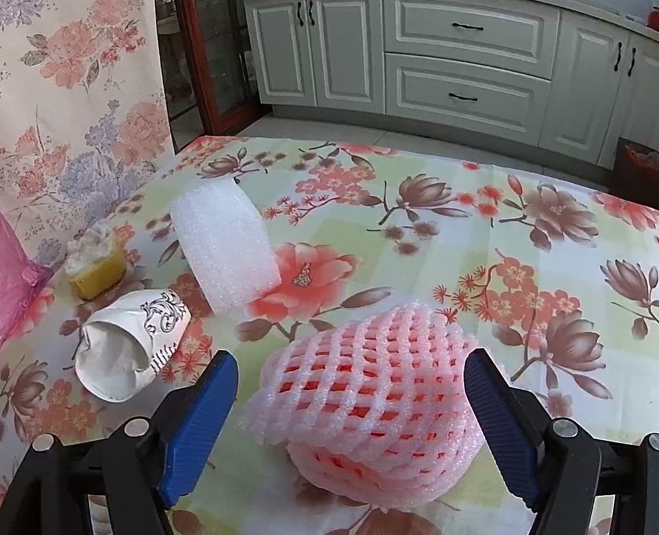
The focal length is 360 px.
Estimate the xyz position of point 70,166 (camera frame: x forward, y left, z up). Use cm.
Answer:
(46.3, 43.4, 16.5)

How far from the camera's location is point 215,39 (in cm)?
168.1

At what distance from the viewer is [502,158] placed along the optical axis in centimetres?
144.0

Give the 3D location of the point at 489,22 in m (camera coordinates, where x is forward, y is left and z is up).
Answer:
(1.052, -0.611, 0.964)

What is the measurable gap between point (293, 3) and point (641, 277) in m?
1.76

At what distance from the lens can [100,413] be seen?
18.6 cm

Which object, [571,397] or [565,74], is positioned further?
[565,74]

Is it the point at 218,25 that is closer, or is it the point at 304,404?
the point at 304,404

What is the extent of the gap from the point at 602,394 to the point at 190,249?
0.26 meters

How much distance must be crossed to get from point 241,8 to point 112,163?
1.68 m

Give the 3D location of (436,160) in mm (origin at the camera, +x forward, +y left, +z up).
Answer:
(332, -105, 106)

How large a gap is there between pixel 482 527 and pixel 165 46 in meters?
2.14

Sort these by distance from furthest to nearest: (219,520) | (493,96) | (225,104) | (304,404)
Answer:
(225,104) → (493,96) → (219,520) → (304,404)

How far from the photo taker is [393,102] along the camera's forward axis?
1.53m

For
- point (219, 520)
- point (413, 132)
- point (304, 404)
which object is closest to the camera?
point (304, 404)

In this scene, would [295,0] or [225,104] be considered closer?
[295,0]

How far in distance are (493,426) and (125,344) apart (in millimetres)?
181

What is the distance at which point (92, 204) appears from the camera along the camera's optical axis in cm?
52.0

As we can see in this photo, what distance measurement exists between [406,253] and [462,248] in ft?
0.14

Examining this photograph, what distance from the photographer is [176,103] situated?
1.77m

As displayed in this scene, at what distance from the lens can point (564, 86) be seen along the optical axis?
106.2 cm

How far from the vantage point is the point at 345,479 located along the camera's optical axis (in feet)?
0.41

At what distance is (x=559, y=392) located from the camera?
0.536 ft
